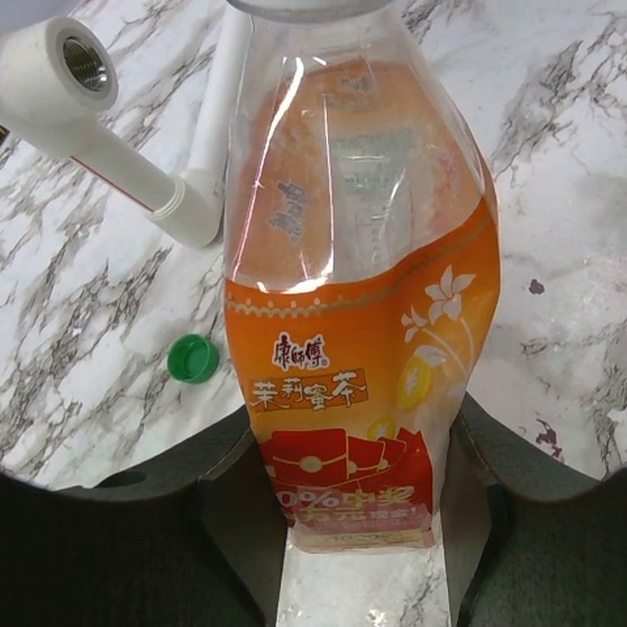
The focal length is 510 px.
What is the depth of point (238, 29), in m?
0.398
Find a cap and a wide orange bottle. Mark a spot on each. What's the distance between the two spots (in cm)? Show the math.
Cap: pixel (192, 358), depth ≈ 32.1 cm
Wide orange bottle: pixel (363, 225), depth ≈ 9.0 cm
Gap across the image ≈ 12.6 cm
Depth gap = 32.1 − 9.0 = 23.1 cm
Straight-line distance = √(gap across the image² + depth gap²) = √(12.6² + 23.1²) = 26.3 cm
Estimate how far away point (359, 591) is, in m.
0.251
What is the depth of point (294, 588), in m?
0.260
